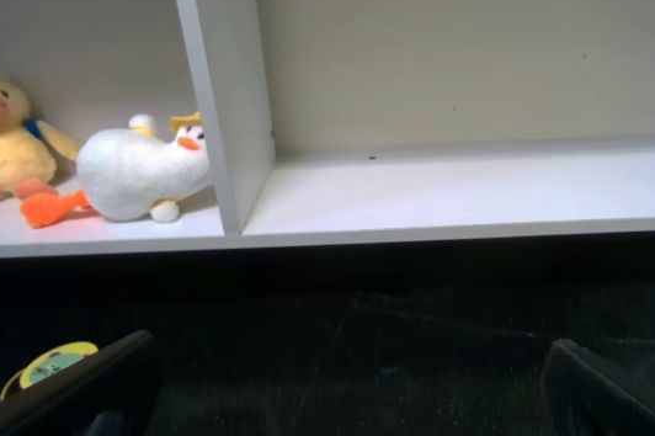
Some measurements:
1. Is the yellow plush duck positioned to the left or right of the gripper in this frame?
Should be left.
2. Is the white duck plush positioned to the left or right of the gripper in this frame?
Should be left.
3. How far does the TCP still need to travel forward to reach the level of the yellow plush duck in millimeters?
282 millimetres from the fingertips.
